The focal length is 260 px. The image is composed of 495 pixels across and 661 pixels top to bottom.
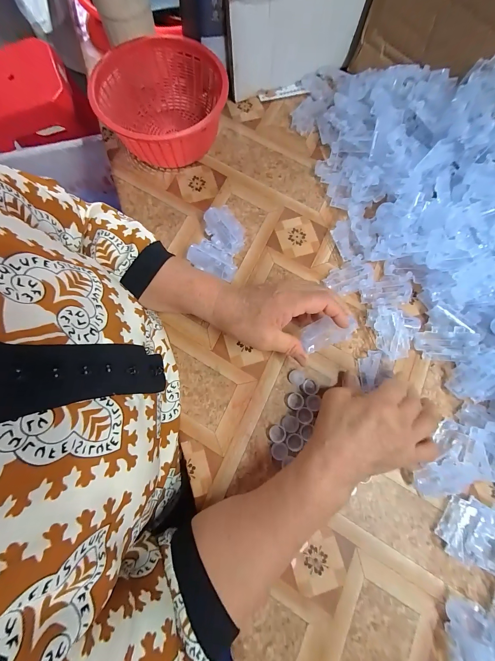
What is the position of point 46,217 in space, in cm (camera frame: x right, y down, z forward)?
(-19.9, -11.2, 25.7)

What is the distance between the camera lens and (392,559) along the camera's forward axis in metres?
0.296

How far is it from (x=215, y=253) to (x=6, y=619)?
1.129ft

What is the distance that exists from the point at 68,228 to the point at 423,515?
52.0cm

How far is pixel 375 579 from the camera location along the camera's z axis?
29.2cm

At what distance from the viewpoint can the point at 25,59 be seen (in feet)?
2.654

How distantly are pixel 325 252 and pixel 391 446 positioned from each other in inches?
10.40

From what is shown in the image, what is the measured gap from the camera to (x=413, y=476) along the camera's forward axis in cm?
31.4

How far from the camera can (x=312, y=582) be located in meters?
0.291

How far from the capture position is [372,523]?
304 millimetres

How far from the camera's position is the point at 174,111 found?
0.444m

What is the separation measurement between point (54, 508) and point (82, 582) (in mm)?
54

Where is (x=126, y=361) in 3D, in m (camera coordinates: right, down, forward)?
(-0.106, 0.027, 0.229)

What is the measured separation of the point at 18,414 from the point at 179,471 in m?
0.241

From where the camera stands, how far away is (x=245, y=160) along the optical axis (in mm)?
423

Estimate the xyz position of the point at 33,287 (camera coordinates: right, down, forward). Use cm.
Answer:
(-15.7, -3.2, 19.1)

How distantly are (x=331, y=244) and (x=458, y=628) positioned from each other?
0.468 m

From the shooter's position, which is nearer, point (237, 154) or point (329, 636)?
point (329, 636)

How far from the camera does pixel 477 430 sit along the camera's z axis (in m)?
0.309

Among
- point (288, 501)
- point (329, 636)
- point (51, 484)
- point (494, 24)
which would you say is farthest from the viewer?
point (494, 24)

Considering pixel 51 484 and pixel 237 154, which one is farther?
pixel 237 154

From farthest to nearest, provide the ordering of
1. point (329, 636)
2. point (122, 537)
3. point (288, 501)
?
point (329, 636), point (288, 501), point (122, 537)

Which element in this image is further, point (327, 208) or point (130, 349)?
point (327, 208)
